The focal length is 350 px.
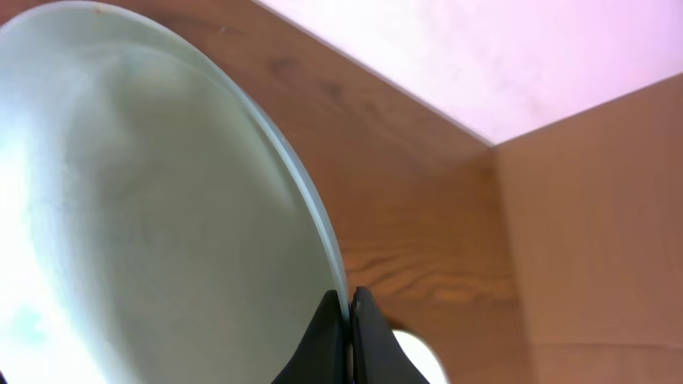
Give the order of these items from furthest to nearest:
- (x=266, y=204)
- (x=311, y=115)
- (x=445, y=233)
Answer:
(x=445, y=233), (x=311, y=115), (x=266, y=204)

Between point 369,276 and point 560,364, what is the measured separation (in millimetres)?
408

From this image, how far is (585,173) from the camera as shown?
61.8cm

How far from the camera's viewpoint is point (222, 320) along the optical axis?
0.366 ft

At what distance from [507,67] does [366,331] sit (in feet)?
1.977

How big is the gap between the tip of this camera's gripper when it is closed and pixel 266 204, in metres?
0.039

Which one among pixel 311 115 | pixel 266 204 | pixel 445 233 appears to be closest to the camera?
pixel 266 204

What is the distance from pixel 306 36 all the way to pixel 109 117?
42.7 cm

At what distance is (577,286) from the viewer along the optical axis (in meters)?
0.583

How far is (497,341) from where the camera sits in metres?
0.560

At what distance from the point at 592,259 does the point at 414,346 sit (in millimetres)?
381

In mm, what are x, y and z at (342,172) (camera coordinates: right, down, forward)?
(5, -24, 454)

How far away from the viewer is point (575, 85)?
58.9 centimetres

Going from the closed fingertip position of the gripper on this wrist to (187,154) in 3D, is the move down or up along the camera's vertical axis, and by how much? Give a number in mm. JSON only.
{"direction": "up", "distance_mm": 46}

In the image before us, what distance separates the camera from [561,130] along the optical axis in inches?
26.43

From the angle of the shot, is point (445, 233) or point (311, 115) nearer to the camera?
point (311, 115)

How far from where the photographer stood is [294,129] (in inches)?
16.70

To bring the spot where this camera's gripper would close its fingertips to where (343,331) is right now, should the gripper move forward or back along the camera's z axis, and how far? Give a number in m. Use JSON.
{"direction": "back", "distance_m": 0.021}

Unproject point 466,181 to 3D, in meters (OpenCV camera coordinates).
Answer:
(0.245, -0.017, 0.659)

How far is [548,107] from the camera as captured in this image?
0.647m

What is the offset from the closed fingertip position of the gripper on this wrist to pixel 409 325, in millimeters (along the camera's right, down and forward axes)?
(92, 140, 352)

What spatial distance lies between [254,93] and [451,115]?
43.1 centimetres

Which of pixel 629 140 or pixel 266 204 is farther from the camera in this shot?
pixel 629 140

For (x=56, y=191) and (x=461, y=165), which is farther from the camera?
(x=461, y=165)

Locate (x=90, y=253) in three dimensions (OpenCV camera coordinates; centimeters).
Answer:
(-8.8, 2.2, 12.1)

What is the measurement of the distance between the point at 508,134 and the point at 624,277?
33.7 cm

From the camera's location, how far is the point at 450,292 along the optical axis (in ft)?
1.719
